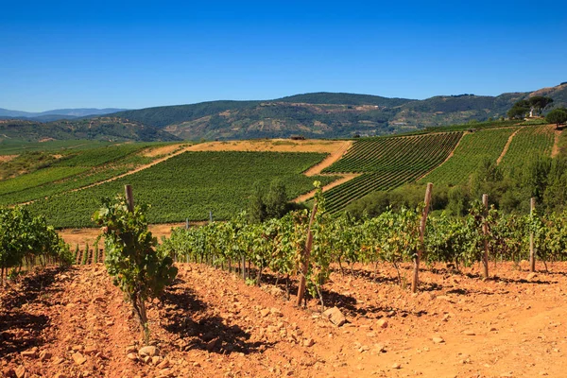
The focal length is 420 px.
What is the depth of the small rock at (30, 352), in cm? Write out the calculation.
Opposite edges: (20, 352), (37, 352)
Actual span ≈ 29.3 cm
Span in pixels = 37 - 20 = 17 px
Distance from the camera = focal length × actual span / span in pixels = 420 × 29.3 / 17 = 723.9 cm
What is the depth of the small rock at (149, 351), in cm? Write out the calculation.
Opposite edges: (138, 350), (159, 352)
Actual span ≈ 37.3 cm
Span in pixels = √((159 - 138)² + (352 - 350)²) = 21 px
Distance from the camera = focal length × actual span / span in pixels = 420 × 37.3 / 21 = 746.0 cm
